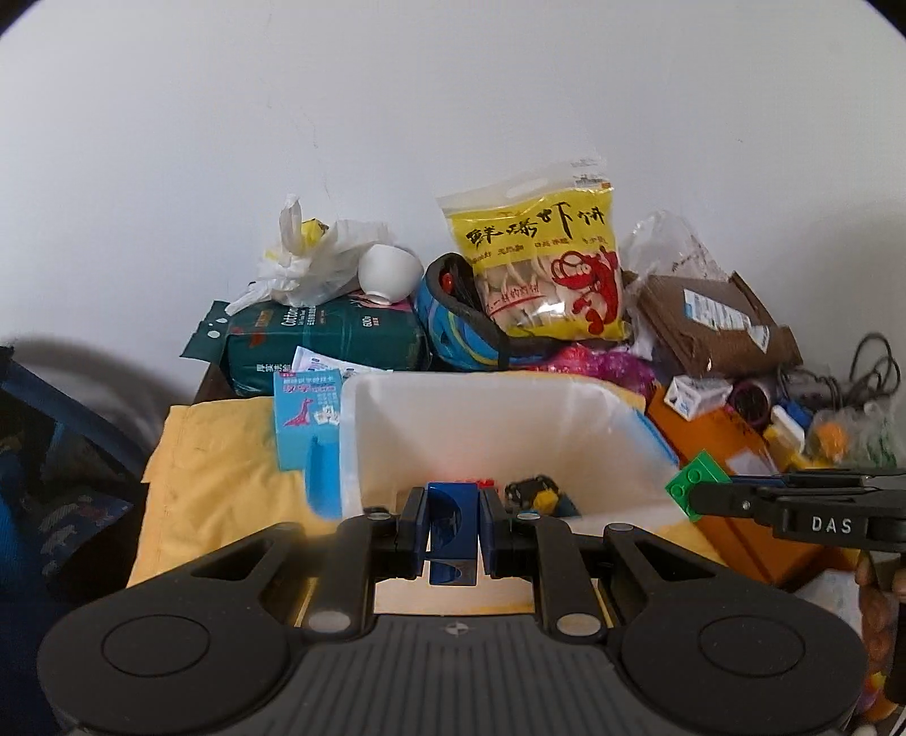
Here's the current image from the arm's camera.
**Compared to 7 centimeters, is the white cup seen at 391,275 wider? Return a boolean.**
true

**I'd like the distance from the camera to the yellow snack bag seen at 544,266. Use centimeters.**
59.5

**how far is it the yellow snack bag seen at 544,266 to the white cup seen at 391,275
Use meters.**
0.224

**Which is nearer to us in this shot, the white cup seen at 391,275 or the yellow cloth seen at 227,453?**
yellow cloth

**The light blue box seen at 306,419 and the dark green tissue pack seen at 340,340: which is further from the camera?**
dark green tissue pack

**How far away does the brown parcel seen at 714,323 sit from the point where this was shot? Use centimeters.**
54.6

